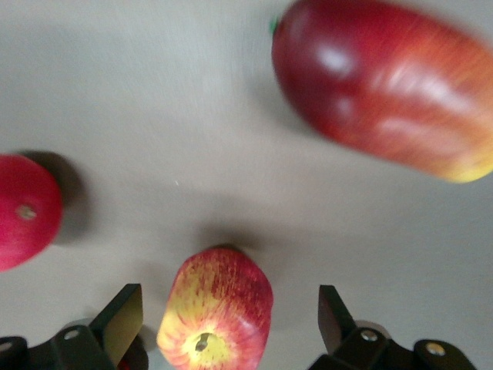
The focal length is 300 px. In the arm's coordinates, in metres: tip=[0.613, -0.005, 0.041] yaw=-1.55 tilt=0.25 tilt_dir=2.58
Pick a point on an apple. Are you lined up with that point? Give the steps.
Apple: at (219, 313)
Spot straight below the gripper: (230, 301)
Gap right in the picture ≈ -0.004 m
Gap up in the picture ≈ -0.002 m
Picture right, in the arm's axes = (cos(yaw), sin(yaw)) = (cos(-1.55), sin(-1.55)) = (0.021, -1.000)
Picture up, in the arm's axes = (-sin(yaw), cos(yaw)) = (1.000, 0.021)
Move = gap right × picture right + gap up × picture up = -0.004 × (0.021, -1.000) + (-0.002) × (1.000, 0.021) = (-0.002, 0.004) m
Goal = tip + move = (0.613, -0.005) + (-0.002, 0.004) = (0.611, -0.001) m
Length of the move = √((-0.002)² + 0.004²) = 0.004 m
Lined up (within 0.02 m)? 0.004 < 0.02, so yes
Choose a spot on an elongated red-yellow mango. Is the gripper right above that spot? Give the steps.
Elongated red-yellow mango: at (386, 84)
Spot straight below the gripper: (230, 301)
Gap right in the picture ≈ 0.068 m
Gap up in the picture ≈ 0.111 m
Picture right, in the arm's axes = (cos(yaw), sin(yaw)) = (cos(-1.55), sin(-1.55)) = (0.021, -1.000)
Picture up, in the arm's axes = (-sin(yaw), cos(yaw)) = (1.000, 0.021)
Move = gap right × picture right + gap up × picture up = 0.068 × (0.021, -1.000) + 0.111 × (1.000, 0.021) = (0.112, -0.066) m
Goal = tip + move = (0.613, -0.005) + (0.112, -0.066) = (0.725, -0.071) m
Length of the move = √(0.112² + (-0.066)²) = 0.130 m
Lined up (within 0.02 m)? 0.130 ≥ 0.02, so no
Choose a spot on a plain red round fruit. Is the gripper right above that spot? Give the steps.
Plain red round fruit: at (22, 213)
Spot straight below the gripper: (230, 301)
Gap right in the picture ≈ -0.121 m
Gap up in the picture ≈ 0.047 m
Picture right, in the arm's axes = (cos(yaw), sin(yaw)) = (cos(-1.55), sin(-1.55)) = (0.021, -1.000)
Picture up, in the arm's axes = (-sin(yaw), cos(yaw)) = (1.000, 0.021)
Move = gap right × picture right + gap up × picture up = -0.121 × (0.021, -1.000) + 0.047 × (1.000, 0.021) = (0.044, 0.122) m
Goal = tip + move = (0.613, -0.005) + (0.044, 0.122) = (0.657, 0.117) m
Length of the move = √(0.044² + 0.122²) = 0.130 m
Lined up (within 0.02 m)? 0.130 ≥ 0.02, so no
